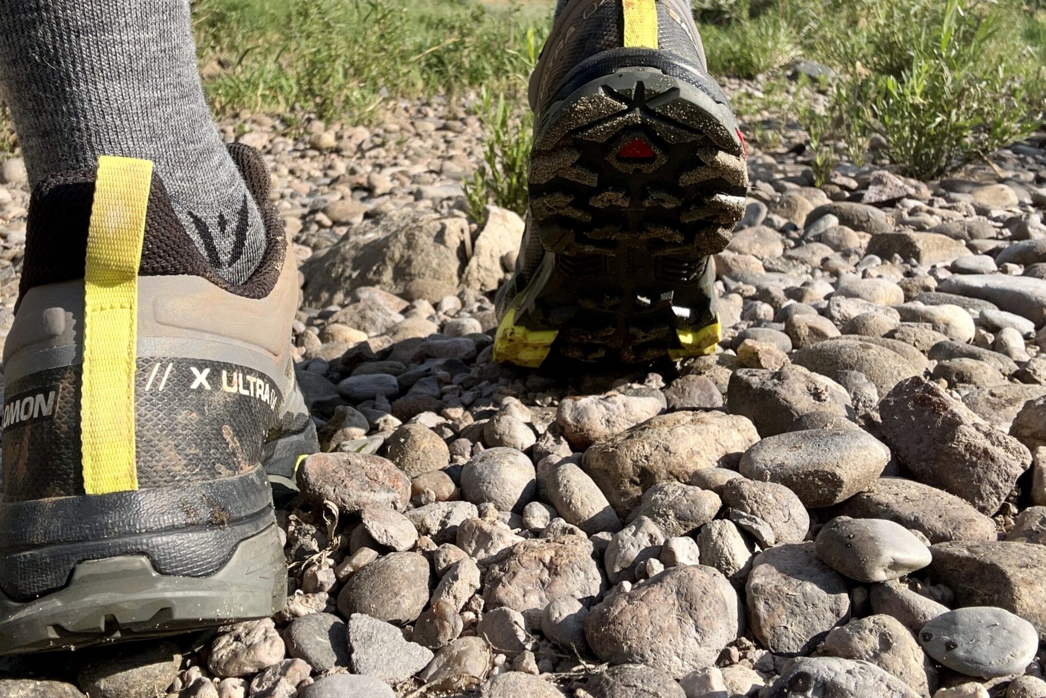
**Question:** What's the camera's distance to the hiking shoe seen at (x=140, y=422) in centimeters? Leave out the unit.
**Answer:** 41.3

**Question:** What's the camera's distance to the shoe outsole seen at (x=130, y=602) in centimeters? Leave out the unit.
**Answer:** 38.3

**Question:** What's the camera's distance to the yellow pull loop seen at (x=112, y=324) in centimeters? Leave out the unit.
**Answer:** 42.1

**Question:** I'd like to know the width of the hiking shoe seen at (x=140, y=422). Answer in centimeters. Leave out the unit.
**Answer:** 8.9

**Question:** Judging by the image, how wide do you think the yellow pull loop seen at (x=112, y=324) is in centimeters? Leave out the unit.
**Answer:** 1.3

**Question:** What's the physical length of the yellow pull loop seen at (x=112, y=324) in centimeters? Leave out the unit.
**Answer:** 9.6

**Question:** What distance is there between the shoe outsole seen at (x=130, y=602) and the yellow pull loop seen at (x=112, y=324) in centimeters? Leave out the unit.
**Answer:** 8.3

